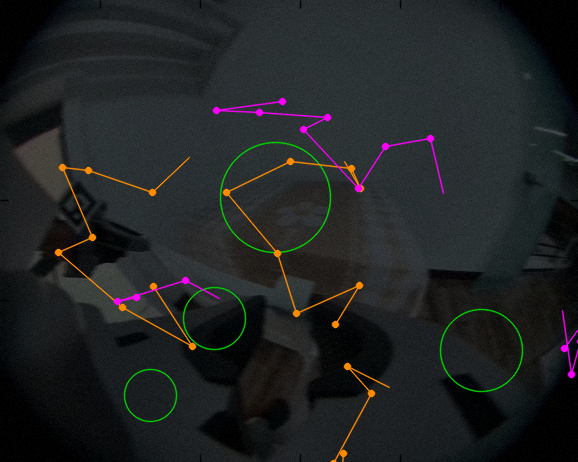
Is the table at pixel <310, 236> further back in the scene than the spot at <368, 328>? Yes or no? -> Yes
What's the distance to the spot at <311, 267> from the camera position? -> 11.4 inches
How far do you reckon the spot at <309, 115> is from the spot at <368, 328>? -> 36.7 inches
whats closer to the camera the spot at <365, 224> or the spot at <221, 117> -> The spot at <365, 224>
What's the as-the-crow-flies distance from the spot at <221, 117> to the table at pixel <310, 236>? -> 46.4 inches
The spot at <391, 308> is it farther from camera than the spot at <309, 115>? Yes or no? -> No
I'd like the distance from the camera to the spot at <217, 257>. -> 18.8 inches
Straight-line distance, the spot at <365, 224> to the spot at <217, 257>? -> 19.9 inches
